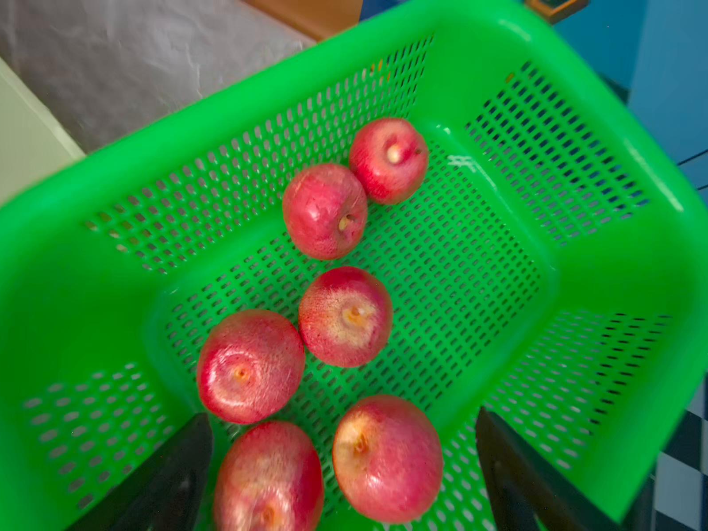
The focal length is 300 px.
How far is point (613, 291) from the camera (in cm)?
22.8
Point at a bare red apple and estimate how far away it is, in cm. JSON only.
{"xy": [249, 371], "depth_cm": 16.5}
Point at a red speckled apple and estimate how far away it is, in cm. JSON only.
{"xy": [270, 487], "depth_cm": 15.2}
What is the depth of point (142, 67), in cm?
26.0
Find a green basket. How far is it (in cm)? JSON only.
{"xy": [550, 262], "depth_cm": 27.4}
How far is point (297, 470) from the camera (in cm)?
16.0
